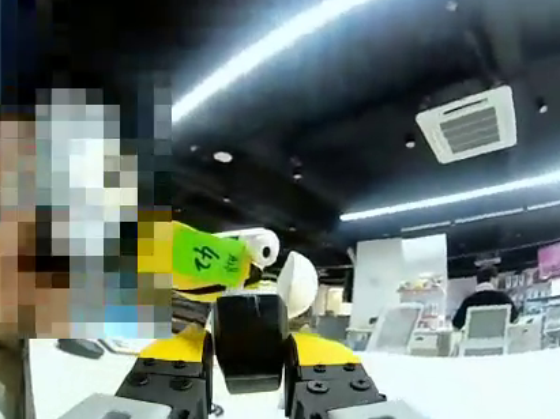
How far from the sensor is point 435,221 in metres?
4.698

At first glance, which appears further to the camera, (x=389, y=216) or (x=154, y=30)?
(x=389, y=216)

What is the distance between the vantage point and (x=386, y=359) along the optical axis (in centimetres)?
91.6

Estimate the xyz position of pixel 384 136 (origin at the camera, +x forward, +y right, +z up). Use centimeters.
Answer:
(277.4, 109.4, 73.9)

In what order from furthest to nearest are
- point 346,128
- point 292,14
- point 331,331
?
point 331,331, point 346,128, point 292,14

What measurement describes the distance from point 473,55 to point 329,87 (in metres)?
1.303

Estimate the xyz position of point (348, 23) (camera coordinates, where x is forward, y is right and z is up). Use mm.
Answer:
(1704, 517, 1312)

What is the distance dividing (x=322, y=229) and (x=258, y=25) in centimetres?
399.7

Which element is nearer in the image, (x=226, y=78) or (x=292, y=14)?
(x=292, y=14)

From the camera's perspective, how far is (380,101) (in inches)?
92.26

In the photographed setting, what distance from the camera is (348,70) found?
210.6 cm

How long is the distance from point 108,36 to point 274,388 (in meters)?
2.810

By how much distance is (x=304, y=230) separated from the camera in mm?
5432

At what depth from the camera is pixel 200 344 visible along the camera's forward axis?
9.2 cm

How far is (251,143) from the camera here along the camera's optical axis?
3202 mm

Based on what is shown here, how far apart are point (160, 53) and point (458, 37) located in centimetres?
246.8

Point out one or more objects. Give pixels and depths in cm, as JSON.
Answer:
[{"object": "black block", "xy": [250, 347], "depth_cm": 9.7}]

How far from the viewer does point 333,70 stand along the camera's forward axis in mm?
2128
